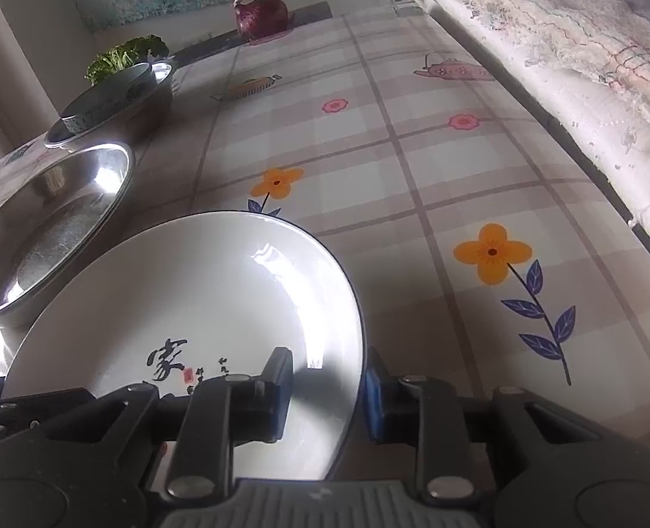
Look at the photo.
Of point (626, 183) and point (428, 422), the more distant from the viewpoint is point (626, 183).
Point (399, 10) and point (445, 173) sit about 375 millimeters from each other.
Point (360, 325) and point (116, 133) differ in depth, and the closer of them is point (360, 325).
Between point (445, 173) and point (399, 10), the more distant from the lens is point (399, 10).
The camera depth at point (366, 264) is 212 millimeters.
The estimated distance from point (366, 264) to point (116, 133) is 303 millimeters.
